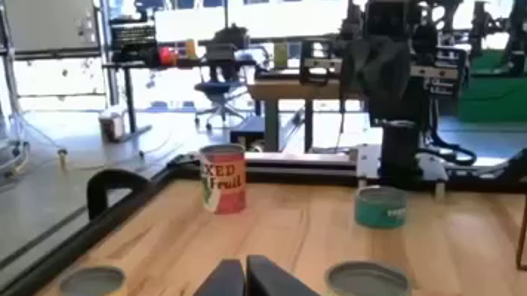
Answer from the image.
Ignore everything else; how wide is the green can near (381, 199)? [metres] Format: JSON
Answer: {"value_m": 0.059}
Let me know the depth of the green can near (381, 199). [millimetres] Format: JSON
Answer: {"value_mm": 609}
